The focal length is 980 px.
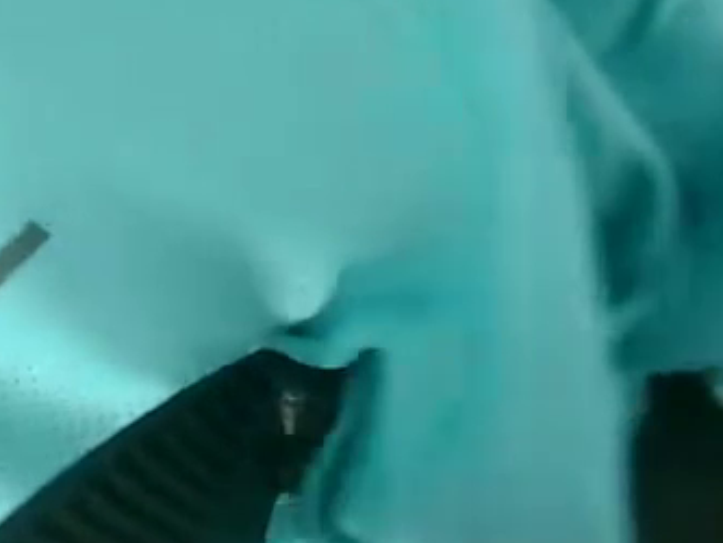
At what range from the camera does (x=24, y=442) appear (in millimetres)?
124

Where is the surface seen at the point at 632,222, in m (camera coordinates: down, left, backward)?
(-0.005, -0.029, -0.104)

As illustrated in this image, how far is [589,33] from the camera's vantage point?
0.093 m

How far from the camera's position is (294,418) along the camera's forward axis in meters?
0.119

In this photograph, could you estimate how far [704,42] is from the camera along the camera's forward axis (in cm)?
9.1

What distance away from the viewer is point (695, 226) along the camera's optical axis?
10.5 cm

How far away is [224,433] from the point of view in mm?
110

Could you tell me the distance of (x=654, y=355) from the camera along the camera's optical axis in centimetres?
11.5

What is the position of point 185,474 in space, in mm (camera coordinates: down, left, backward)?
(21, 18, -104)

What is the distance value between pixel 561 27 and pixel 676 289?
0.035 m

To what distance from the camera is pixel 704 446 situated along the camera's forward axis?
0.105 metres

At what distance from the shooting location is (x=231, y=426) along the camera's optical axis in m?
0.111

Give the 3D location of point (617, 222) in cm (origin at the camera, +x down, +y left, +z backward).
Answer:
(-0.5, -2.7, -10.4)
